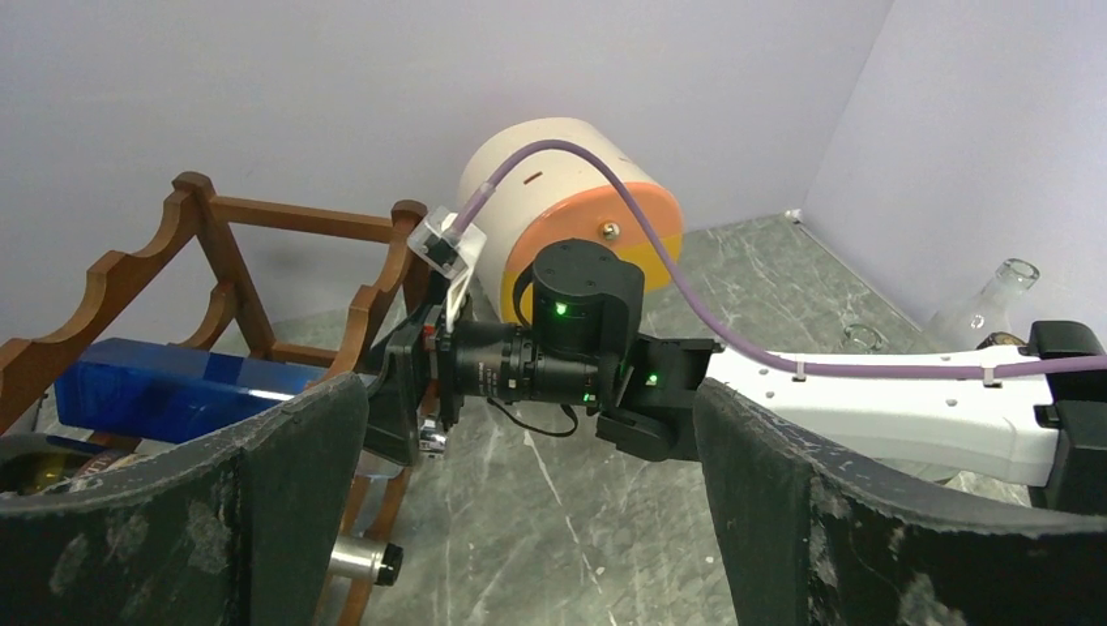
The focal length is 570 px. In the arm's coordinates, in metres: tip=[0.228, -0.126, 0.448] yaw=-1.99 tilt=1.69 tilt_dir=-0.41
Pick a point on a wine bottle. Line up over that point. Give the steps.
Wine bottle: pixel (47, 462)
Going straight down, the gripper lands: below the image
Gap right in the image ≈ -0.322 m
Gap up in the image ≈ 0.108 m
Image right, in the arm's axes = (cos(yaw), sin(yaw)) = (cos(-1.99), sin(-1.99)) = (-0.407, -0.913)
Image up, in the arm's axes = (-sin(yaw), cos(yaw)) = (0.913, -0.407)
Move = gap right · image right + gap up · image up = -0.322 · (-0.407, -0.913) + 0.108 · (0.913, -0.407) = (0.230, 0.250) m
Target = tip + move = (0.228, -0.126) + (0.230, 0.250) = (0.458, 0.124) m
Distance to move = √(0.230² + 0.250²) = 0.340 m
Lined up before the move (within 0.02 m)? 0.340 ≥ 0.02, so no
